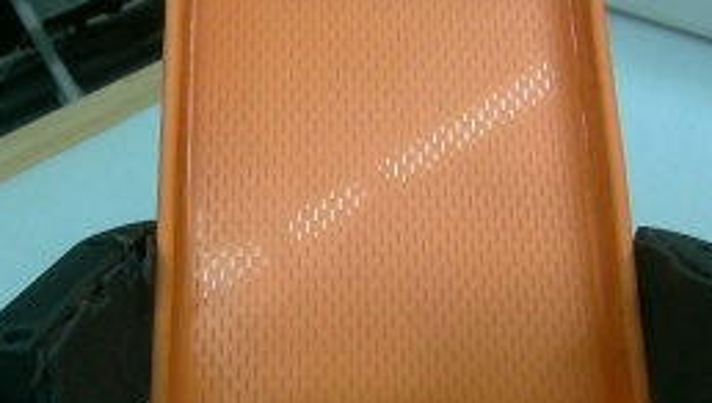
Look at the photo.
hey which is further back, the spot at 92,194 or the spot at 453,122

the spot at 92,194

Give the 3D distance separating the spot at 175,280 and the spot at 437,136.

47 millimetres

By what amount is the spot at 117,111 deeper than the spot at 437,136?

336 millimetres

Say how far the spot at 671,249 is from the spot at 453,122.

37 millimetres

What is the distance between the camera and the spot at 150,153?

357 millimetres

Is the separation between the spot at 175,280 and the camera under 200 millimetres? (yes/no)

yes

